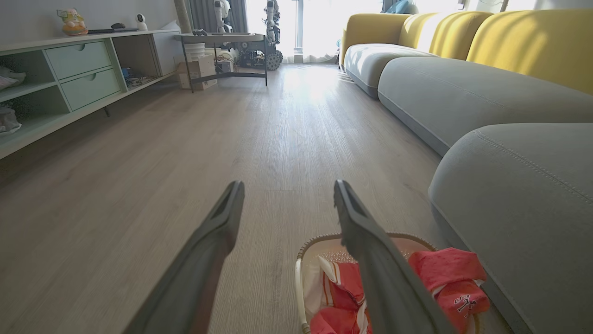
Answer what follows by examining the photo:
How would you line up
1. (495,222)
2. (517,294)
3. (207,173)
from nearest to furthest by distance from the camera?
(517,294) → (495,222) → (207,173)

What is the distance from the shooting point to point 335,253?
497 mm

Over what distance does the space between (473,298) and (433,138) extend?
0.870 meters

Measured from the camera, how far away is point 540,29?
108.9 centimetres

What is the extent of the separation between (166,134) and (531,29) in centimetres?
213.8

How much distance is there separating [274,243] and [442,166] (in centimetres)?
52.2

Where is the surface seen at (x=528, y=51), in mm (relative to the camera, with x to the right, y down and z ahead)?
(1264, -585, 1140)

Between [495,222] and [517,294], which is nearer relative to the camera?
[517,294]

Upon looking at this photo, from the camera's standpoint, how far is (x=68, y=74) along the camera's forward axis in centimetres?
107.6

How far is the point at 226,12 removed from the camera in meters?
2.946

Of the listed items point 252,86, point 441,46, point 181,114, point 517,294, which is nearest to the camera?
point 517,294

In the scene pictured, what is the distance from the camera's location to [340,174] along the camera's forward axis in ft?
3.160

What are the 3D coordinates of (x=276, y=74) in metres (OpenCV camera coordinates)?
(-0.230, -1.093, 2.891)

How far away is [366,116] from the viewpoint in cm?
158.5

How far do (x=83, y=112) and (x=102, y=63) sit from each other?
1.072 feet

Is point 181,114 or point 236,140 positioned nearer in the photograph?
point 236,140

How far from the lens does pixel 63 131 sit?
4.562 ft

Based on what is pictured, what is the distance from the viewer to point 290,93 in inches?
83.62

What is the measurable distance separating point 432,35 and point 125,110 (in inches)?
104.97

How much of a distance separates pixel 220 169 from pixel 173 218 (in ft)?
1.009

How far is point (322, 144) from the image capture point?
1.209 metres

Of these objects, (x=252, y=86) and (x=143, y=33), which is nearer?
(x=143, y=33)

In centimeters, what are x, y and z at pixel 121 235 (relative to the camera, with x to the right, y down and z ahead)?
(-54.0, 23.6, 69.0)
